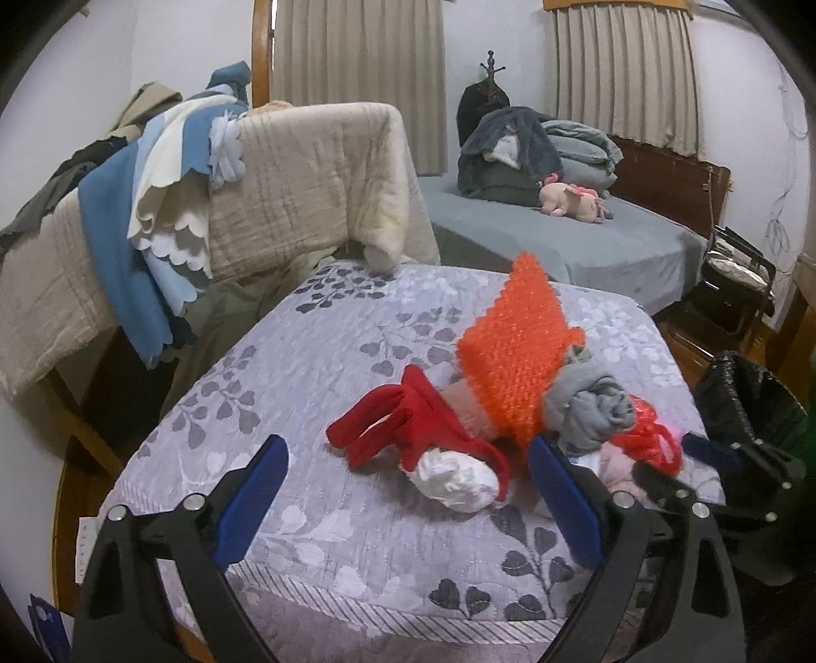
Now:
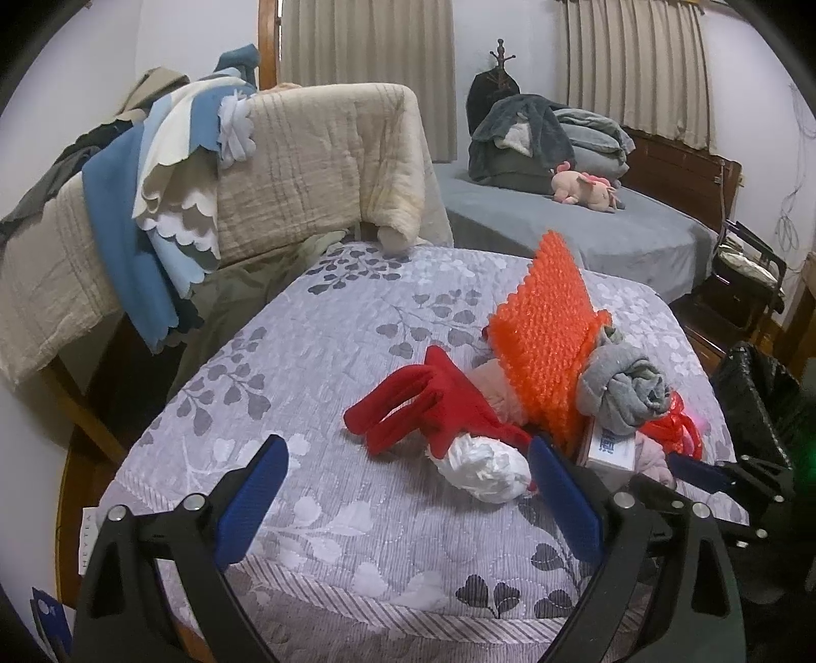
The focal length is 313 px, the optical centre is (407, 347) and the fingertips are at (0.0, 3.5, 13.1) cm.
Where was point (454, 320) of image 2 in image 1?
[435, 338]
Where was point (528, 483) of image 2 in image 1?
[495, 494]
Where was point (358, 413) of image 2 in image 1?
[339, 429]
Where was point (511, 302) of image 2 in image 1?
[478, 325]
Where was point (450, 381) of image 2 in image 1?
[420, 400]
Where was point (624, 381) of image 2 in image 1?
[586, 398]
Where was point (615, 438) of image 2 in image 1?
[579, 452]
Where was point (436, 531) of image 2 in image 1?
[411, 538]
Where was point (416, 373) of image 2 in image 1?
[390, 392]
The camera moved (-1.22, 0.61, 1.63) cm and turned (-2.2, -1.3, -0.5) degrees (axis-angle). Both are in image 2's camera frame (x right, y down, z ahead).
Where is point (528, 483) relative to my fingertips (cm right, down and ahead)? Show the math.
Same point in image 1: (495, 494)
Lens distortion: too large to triangulate
Depth by eye ≈ 16.2 cm
Right of the camera ≈ 7.1 cm
Down from the camera ≈ 8.0 cm
From the fingertips = (right, down, depth) - fingertips = (7.1, 8.0, 16.2) - (0.0, 3.5, 13.1) = (7.1, 4.5, 3.1) cm
Is that point where the fingertips would close? no
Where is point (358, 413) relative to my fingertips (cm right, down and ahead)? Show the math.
Same point in image 1: (339, 429)
Lens distortion: too large to triangulate
Depth by eye ≈ 20.7 cm
Right of the camera = (x - centre x) × depth / focal length = (358 - 407) × 20.7 / 313 = -3.2 cm
Down from the camera = (y - centre y) × depth / focal length = (413 - 347) × 20.7 / 313 = 4.4 cm
From the fingertips = (right, down, depth) - fingertips = (-3.2, 4.4, 20.7) - (0.0, 3.5, 13.1) = (-3.2, 0.9, 7.6) cm
Is that point where the fingertips would close? no
